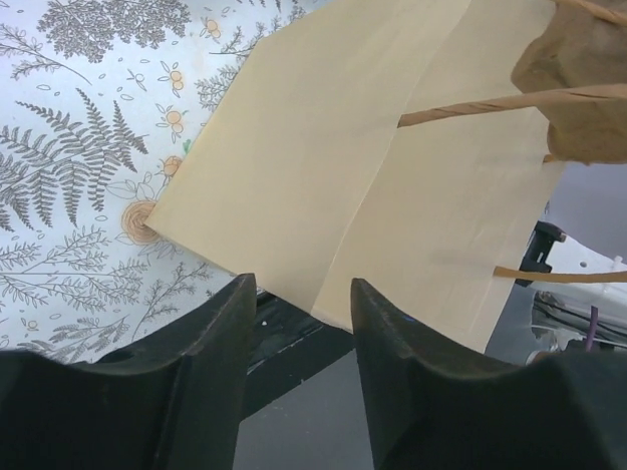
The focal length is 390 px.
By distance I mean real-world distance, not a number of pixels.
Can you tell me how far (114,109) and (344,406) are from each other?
0.447m

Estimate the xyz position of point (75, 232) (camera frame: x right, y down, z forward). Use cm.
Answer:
(-19.9, -0.2, 32.3)

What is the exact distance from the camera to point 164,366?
0.063 metres

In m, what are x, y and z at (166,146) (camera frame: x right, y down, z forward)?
(-0.134, -0.080, 0.356)

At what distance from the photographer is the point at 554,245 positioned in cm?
47.0

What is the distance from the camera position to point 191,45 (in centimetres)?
35.7

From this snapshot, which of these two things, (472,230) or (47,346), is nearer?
(472,230)

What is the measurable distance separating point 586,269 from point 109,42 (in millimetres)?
540

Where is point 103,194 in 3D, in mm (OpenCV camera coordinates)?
(-180, -34, 331)

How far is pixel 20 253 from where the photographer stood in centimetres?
30.3

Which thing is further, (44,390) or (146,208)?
(146,208)

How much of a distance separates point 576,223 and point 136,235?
752 mm

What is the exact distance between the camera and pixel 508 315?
739mm

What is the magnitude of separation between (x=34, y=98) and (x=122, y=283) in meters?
0.163

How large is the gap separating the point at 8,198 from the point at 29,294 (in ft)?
0.254

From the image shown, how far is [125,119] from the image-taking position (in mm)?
334

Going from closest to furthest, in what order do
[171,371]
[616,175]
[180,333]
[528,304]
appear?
1. [171,371]
2. [180,333]
3. [616,175]
4. [528,304]

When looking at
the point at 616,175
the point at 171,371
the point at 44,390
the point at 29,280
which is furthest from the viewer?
the point at 616,175

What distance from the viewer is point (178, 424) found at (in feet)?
0.197

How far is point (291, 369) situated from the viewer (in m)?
0.468

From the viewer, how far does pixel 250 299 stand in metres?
0.131

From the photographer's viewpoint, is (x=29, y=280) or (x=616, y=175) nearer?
(x=29, y=280)

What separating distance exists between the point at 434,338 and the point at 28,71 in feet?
1.150
